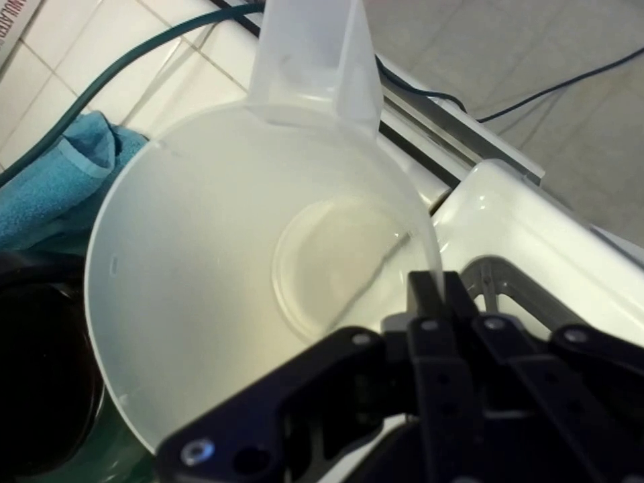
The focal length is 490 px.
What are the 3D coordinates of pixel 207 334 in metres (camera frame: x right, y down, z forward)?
(-0.050, 0.041, 0.221)

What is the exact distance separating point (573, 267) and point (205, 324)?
0.241m

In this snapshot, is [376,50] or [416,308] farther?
[376,50]

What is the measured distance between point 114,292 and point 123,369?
30 millimetres

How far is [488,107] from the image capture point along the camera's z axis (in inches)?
49.69

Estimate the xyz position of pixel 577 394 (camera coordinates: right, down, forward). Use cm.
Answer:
(4.8, 2.9, 9.0)

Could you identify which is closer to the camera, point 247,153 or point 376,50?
point 247,153

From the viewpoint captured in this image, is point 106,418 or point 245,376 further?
point 106,418

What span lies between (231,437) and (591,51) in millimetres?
1379

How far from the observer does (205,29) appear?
0.458 metres

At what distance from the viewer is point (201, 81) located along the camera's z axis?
0.452 m

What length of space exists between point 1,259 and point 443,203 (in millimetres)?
295

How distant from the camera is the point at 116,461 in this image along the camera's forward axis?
35.4 centimetres

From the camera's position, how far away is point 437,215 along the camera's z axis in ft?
1.175

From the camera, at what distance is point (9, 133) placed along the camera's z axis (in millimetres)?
542

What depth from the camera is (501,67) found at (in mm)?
1259

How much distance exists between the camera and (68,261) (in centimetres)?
34.8

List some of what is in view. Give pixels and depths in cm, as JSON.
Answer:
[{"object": "blue cloth", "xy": [49, 195], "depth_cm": 38.7}]
